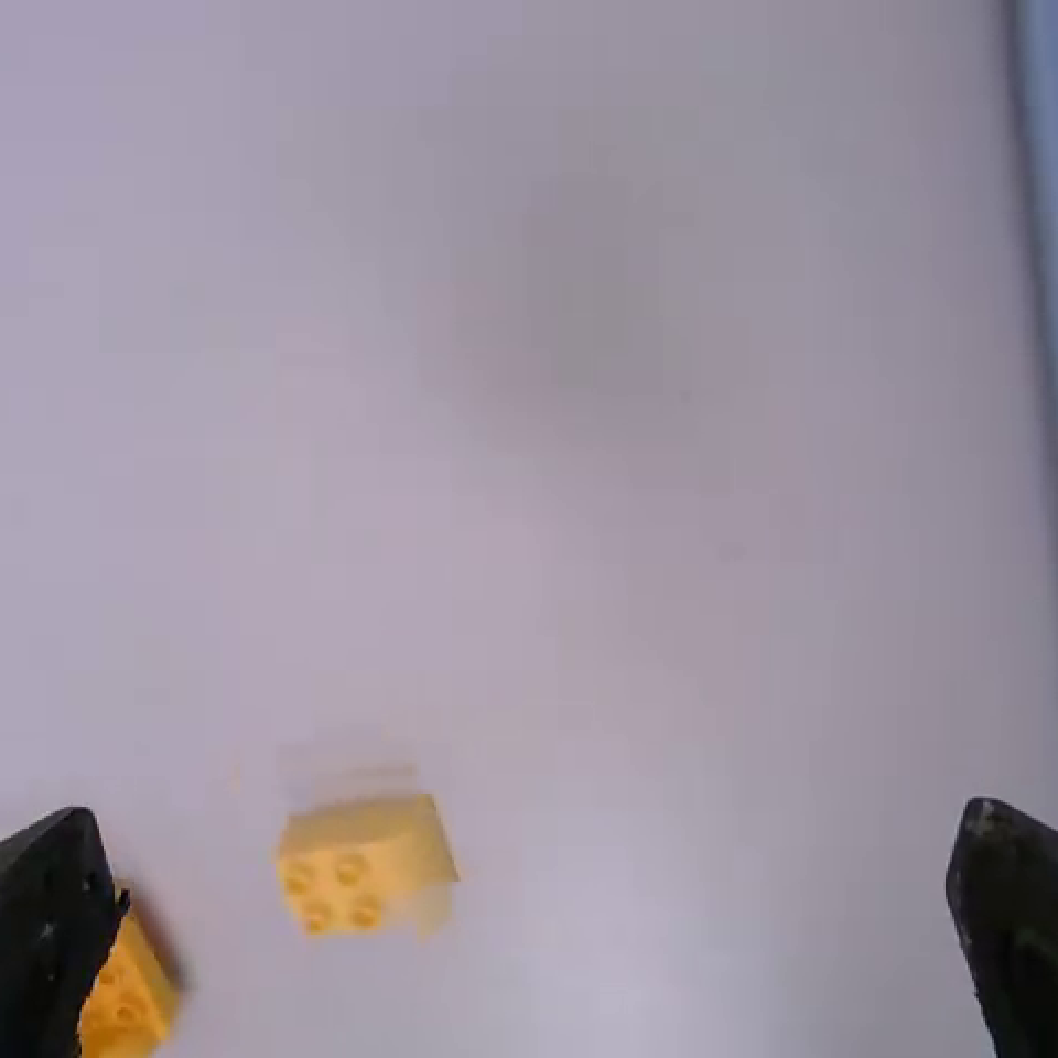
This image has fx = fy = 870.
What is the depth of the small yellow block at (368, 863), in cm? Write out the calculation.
Physical size ≈ 5.0 cm
Endpoints: (282, 886), (446, 843)
Apparent size = √((446 − 282)² + (886 − 843)²) = 170 px
Depth = focal length × physical size ÷ apparent size = 870 × 5.0 ÷ 170 = 25.6 cm
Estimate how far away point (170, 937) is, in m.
0.290
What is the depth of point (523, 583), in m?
0.240
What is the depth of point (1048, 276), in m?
0.204
